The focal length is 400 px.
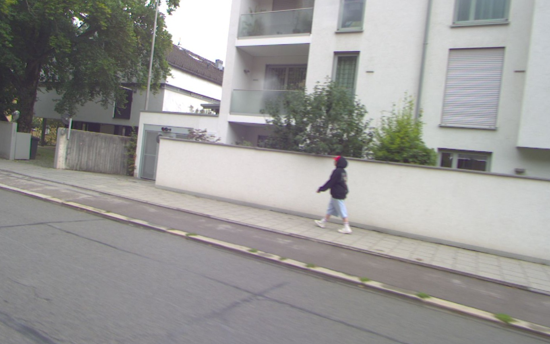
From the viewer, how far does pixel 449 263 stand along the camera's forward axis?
7.35 m

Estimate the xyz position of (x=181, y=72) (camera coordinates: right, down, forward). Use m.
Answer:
(-6.70, -6.84, 27.83)

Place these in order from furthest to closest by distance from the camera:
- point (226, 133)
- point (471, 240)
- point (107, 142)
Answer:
point (107, 142) > point (226, 133) > point (471, 240)

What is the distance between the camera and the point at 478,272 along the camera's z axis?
23.4 feet

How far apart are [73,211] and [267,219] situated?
4.32m

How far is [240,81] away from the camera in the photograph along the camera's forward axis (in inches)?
637

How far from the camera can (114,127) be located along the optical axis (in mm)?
30884

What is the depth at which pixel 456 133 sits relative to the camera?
12.2 meters

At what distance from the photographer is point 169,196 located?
11.3 metres

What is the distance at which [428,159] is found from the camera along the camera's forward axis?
9599 millimetres

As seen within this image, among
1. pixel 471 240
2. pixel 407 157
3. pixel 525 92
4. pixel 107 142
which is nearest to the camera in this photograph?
pixel 471 240

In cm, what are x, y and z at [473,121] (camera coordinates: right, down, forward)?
(572, -142, 1209)

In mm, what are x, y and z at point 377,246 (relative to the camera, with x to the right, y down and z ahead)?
(1960, 1392, 8000)

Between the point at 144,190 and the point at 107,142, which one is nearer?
the point at 144,190

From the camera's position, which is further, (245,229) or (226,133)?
(226,133)

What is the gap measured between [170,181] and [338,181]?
5879 mm

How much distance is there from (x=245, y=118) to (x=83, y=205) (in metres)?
7.75

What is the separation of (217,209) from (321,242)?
3143 millimetres

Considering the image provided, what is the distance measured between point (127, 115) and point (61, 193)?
64.7 feet

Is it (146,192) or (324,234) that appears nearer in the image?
(324,234)

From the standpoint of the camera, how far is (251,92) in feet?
55.2

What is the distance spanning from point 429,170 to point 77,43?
1655 centimetres

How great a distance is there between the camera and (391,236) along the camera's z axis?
9.20 metres
